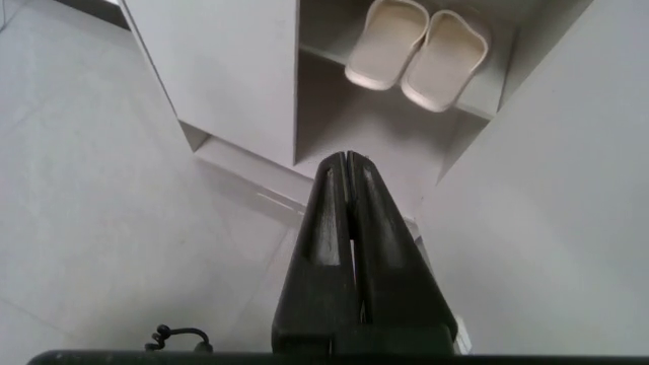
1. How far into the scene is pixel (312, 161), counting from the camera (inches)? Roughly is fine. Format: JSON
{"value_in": 24}
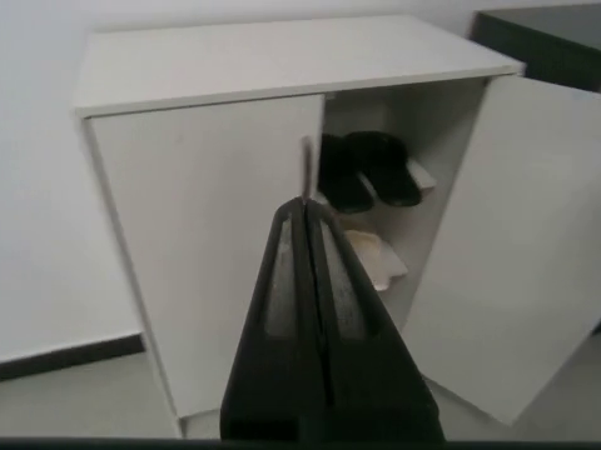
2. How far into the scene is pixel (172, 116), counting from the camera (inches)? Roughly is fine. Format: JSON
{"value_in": 13}
